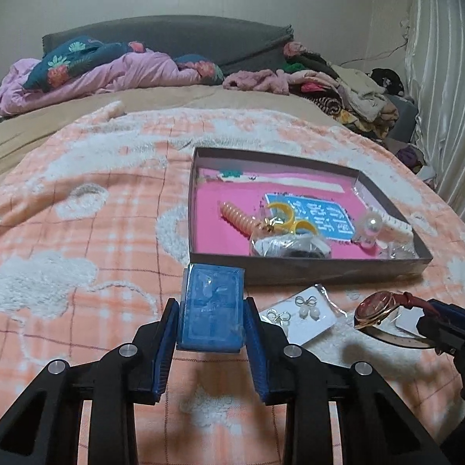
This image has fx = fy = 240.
**Grasp planning: width of the blue block @ 212,291?**
roughly 0.029 meters

